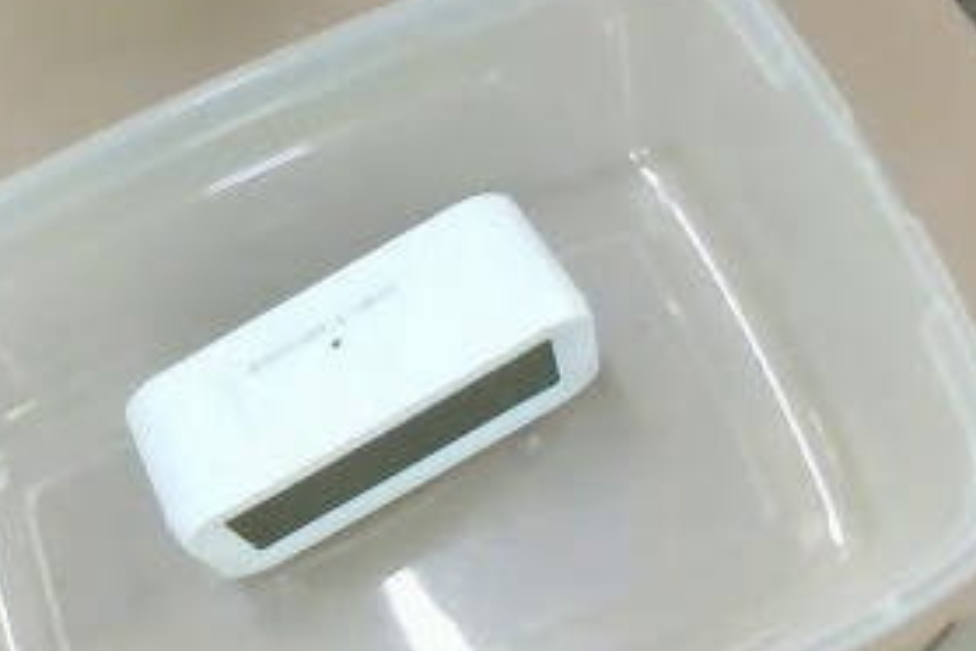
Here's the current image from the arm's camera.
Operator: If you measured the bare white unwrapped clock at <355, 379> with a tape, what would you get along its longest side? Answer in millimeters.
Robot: I'd put the bare white unwrapped clock at <355, 379> at 132 mm.
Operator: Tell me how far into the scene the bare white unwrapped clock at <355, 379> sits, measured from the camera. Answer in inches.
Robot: 13.9 in, roughly.
